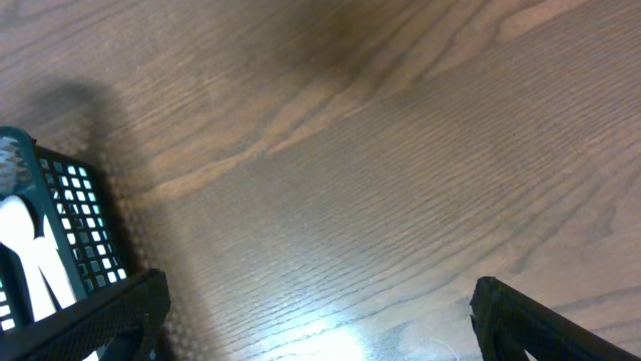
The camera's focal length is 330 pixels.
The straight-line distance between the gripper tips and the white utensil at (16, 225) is 0.347 m.
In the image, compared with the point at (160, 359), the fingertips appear higher.
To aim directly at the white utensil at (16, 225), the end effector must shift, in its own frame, down.
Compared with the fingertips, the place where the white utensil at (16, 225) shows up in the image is higher.
